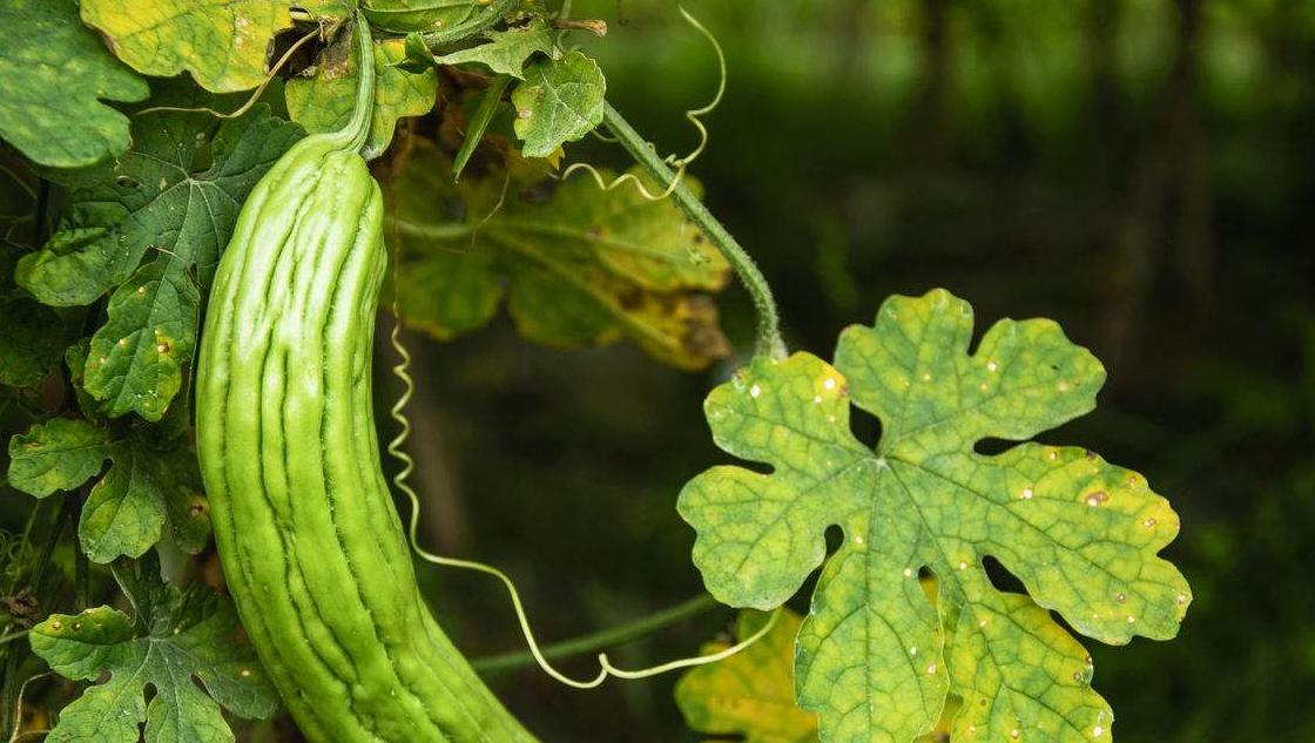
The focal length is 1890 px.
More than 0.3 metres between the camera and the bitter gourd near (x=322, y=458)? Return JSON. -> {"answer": true}
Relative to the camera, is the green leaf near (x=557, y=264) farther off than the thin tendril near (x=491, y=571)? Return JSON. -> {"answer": true}
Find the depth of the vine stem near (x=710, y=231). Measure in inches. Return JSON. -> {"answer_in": 21.4}
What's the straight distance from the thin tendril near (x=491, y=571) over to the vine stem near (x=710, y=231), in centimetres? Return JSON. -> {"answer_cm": 11.7}
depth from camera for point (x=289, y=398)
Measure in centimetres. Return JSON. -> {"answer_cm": 46.7}
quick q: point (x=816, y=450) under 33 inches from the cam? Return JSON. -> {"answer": true}
